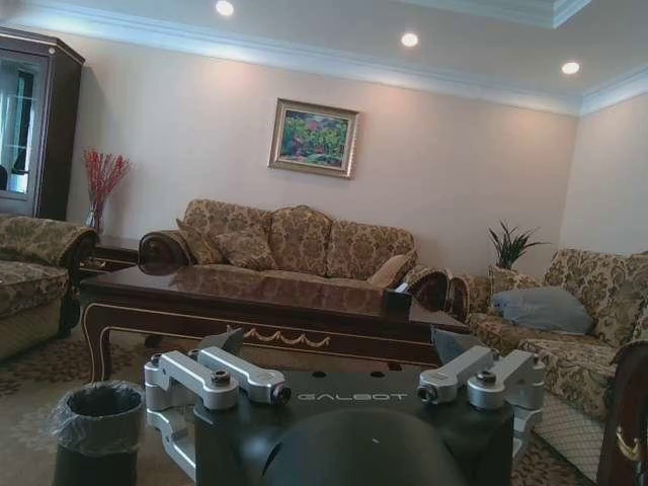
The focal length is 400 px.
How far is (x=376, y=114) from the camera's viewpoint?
12.374 feet

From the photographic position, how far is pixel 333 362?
8.268ft

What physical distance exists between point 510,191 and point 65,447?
396.5cm

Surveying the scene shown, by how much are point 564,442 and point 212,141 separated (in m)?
3.393

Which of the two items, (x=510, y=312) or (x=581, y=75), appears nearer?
(x=510, y=312)

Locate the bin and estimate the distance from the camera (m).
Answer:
(96, 425), 1.058 m

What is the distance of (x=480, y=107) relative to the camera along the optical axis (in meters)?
3.839

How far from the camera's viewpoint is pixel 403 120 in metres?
3.791

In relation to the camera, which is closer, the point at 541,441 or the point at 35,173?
the point at 541,441

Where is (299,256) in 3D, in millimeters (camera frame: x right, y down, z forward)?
(-173, 94, 3455)

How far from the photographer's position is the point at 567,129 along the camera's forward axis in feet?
12.835

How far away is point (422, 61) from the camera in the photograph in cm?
367.5

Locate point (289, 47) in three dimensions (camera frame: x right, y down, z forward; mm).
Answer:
(-281, -1858, 3683)

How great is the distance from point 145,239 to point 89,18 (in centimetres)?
234.0

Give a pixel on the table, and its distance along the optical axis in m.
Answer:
(264,304), 1.695 m

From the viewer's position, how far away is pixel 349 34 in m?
3.381

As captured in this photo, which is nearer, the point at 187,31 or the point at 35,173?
the point at 35,173

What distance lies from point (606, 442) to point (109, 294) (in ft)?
6.570

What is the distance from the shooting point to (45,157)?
10.577 ft
